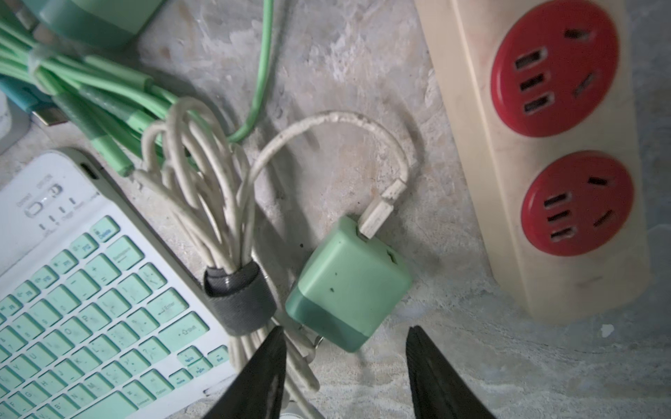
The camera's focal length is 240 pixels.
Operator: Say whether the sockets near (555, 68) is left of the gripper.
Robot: no
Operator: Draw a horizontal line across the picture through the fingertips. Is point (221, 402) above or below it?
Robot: Point (221, 402) appears below the fingertips in the picture.
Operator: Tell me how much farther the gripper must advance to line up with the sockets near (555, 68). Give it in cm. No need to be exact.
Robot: It's 2 centimetres.
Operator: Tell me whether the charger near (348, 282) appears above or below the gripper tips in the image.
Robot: The charger near (348, 282) appears above the gripper tips in the image.
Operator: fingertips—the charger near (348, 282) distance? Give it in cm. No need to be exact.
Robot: 2 centimetres in a straight line.
